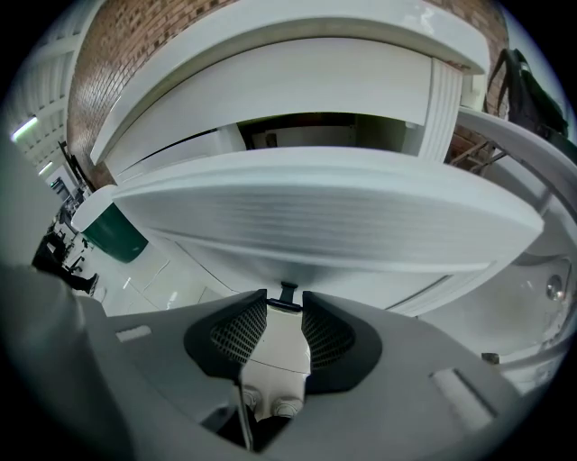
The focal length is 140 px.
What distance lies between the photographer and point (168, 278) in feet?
2.228

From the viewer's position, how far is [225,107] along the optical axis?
0.482 ft

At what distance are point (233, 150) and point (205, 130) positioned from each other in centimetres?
6.4

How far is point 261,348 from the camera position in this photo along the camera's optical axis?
430 mm

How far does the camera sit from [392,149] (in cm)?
17.6

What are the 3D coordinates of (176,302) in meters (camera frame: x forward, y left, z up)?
(0.577, 0.617, -0.410)

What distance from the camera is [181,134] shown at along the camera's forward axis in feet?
0.597

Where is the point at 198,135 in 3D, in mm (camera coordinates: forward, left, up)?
(187, 156, 164)

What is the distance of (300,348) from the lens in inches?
16.47

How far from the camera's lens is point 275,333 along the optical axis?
466 mm

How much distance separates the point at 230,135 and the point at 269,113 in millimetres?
99

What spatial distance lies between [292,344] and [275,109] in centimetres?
67.1

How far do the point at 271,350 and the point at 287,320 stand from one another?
0.134 metres

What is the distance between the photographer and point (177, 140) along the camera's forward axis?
0.623 feet

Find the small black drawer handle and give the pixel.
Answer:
(287, 289)
